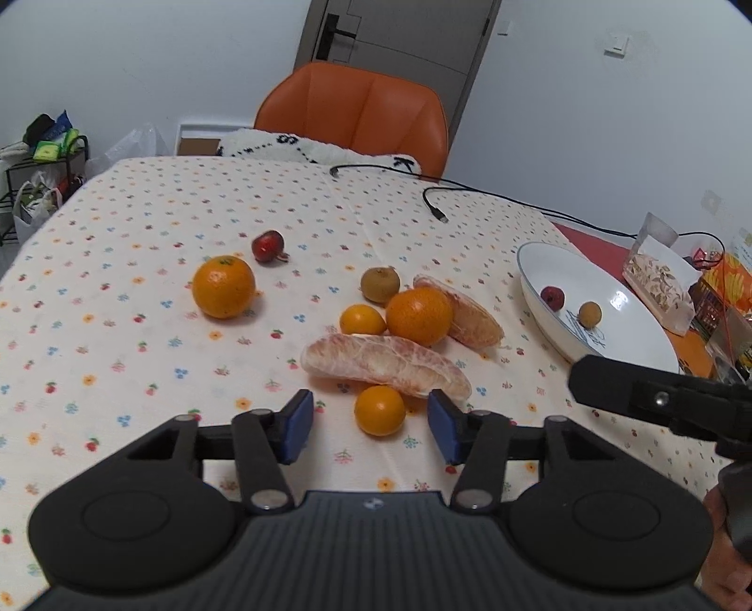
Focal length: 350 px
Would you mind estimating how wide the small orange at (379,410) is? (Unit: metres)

roughly 0.026 m

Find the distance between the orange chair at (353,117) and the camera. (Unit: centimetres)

About 80.4 cm from the camera.

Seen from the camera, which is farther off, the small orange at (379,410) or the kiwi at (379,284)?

The kiwi.

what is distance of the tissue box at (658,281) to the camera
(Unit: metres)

The depth is 0.422 m.

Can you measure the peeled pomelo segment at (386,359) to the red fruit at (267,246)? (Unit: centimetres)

12.8 cm or so.

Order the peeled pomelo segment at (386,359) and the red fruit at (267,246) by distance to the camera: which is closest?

The peeled pomelo segment is nearer.

